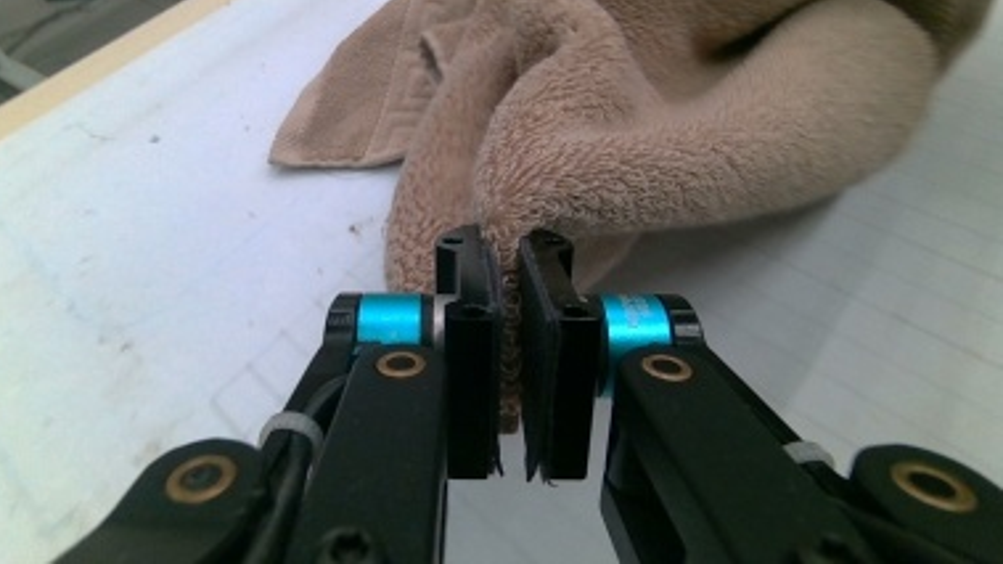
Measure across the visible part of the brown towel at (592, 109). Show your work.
Physical size ≈ 27.4 cm
Endpoints: (295, 109), (922, 109)
Size in pixels = 922 - 295 = 627 px
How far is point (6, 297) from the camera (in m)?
0.280
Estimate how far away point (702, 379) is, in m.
0.068
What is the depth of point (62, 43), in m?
1.661
